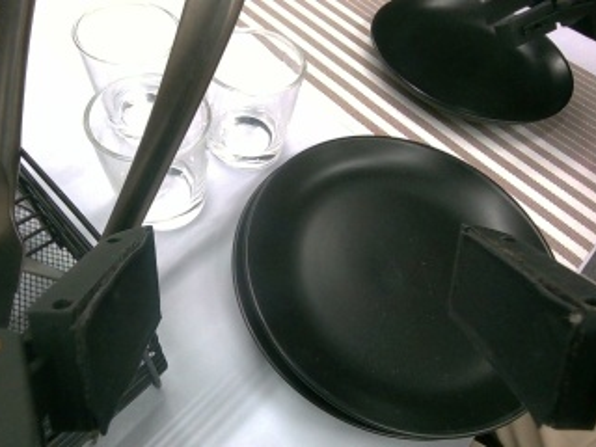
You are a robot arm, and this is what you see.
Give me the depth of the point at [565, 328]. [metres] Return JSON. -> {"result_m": 0.07}
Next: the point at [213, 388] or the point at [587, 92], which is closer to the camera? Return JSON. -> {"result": "point at [213, 388]"}
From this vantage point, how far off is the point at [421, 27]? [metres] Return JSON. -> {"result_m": 0.47}
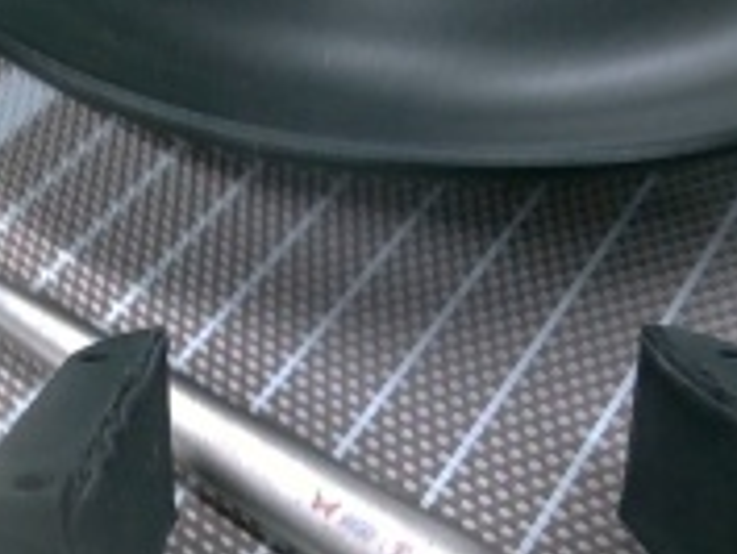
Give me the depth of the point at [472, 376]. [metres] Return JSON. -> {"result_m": 0.12}
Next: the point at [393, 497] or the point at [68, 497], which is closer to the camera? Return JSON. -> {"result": "point at [68, 497]"}
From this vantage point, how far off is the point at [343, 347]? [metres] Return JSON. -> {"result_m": 0.12}
